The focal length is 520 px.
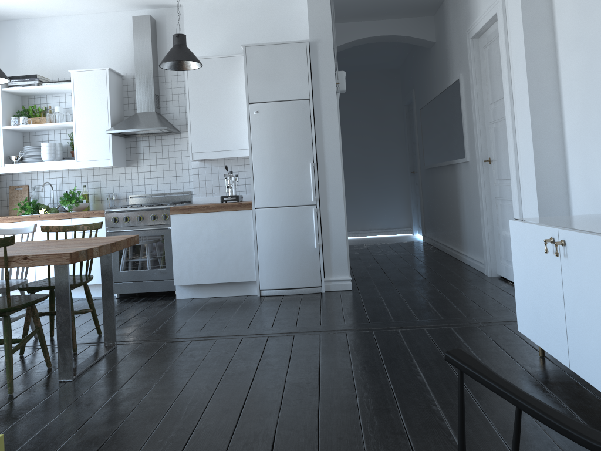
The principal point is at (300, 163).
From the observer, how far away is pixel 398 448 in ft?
6.26

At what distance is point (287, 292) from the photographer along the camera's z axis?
4.78m

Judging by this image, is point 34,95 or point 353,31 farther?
point 353,31

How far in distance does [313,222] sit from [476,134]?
186 centimetres

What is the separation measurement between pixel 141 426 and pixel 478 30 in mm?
4273

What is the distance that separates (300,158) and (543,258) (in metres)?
2.68

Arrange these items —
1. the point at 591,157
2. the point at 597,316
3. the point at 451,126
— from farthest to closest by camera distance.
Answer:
the point at 451,126 → the point at 591,157 → the point at 597,316

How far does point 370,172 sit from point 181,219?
5386mm

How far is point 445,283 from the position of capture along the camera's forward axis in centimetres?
484

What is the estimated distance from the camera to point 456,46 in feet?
18.9

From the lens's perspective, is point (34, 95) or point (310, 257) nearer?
point (310, 257)

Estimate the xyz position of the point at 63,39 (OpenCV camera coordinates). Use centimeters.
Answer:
(-269, -141, 587)

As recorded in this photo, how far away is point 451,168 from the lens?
20.8 feet

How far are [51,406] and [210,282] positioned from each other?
2.36 m

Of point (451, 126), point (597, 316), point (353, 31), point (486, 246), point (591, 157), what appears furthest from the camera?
point (353, 31)

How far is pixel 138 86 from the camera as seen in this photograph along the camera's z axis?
5.60 metres

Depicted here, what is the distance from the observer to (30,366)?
10.3 ft

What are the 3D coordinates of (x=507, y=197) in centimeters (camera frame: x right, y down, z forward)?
(185, 30, 461)

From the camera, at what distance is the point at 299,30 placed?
5.61 metres

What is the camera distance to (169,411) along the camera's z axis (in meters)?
2.36

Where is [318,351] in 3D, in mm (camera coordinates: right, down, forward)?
(107, 1122, 3092)

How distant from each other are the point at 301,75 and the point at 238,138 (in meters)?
0.92

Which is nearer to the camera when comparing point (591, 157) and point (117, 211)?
point (591, 157)
